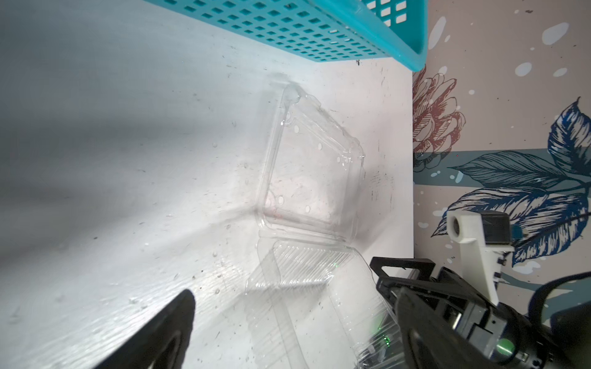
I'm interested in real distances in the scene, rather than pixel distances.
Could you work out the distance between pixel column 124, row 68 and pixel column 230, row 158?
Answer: Approx. 8.1 centimeters.
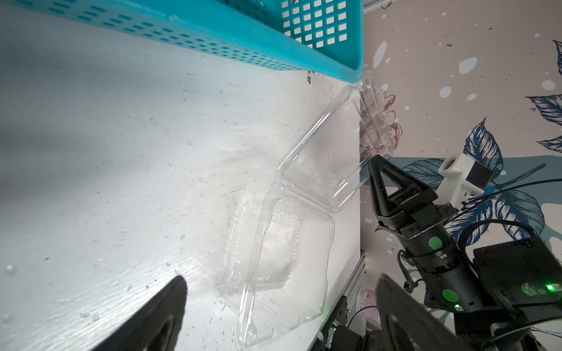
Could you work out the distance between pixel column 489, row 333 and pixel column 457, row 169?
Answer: Approx. 18.0 centimeters.
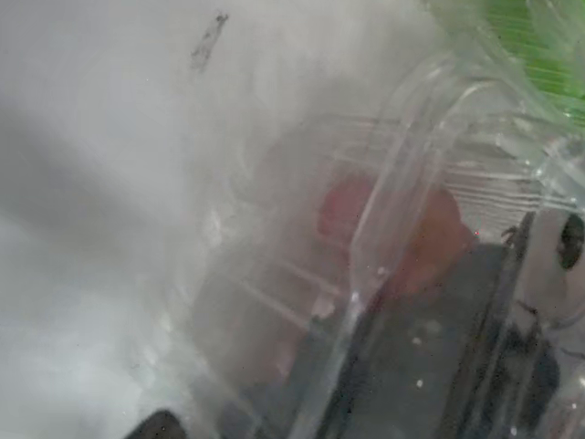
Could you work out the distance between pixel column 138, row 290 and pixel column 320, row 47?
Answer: Approx. 5.9 centimeters.
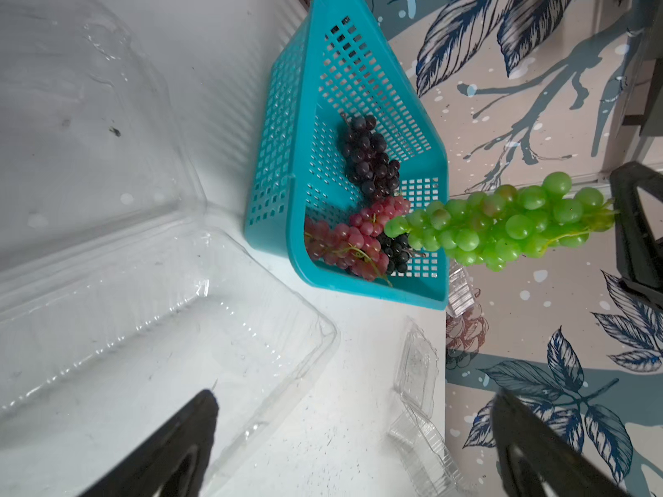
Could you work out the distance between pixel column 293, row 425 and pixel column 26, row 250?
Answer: Approx. 26.2 centimeters.
